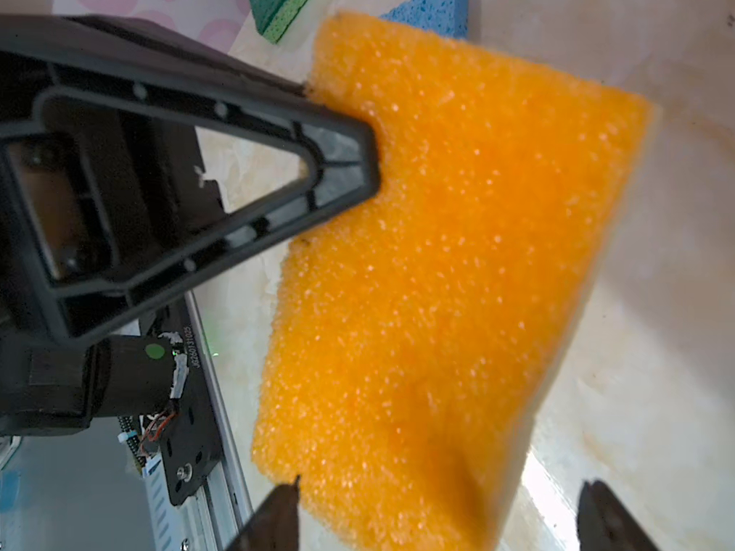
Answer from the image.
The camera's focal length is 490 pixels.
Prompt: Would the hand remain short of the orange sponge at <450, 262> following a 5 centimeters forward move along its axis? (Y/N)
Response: N.

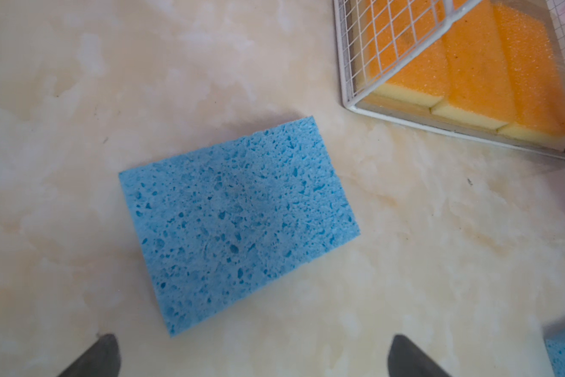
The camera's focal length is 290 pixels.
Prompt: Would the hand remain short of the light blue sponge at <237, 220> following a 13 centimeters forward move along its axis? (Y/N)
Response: N.

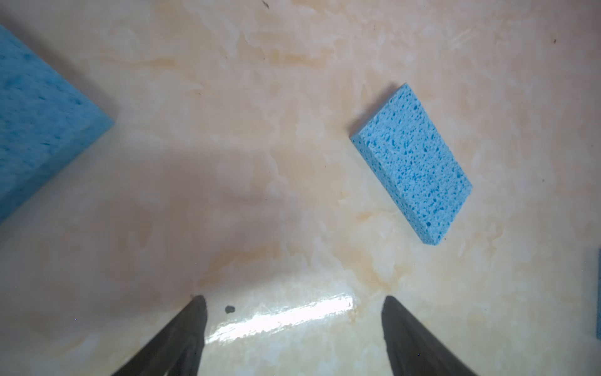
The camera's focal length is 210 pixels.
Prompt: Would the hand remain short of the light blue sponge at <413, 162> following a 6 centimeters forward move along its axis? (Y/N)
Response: Y.

